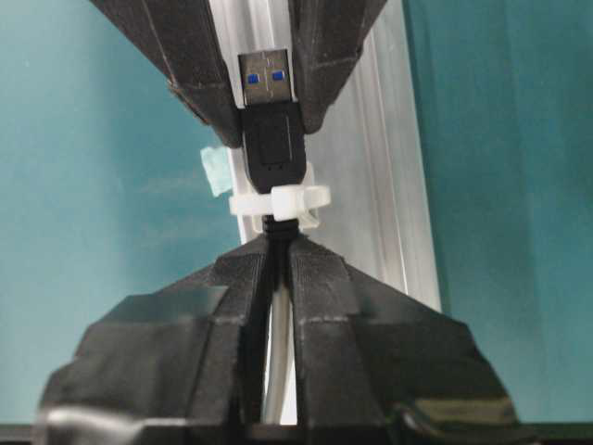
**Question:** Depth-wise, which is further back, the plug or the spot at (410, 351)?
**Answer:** The plug.

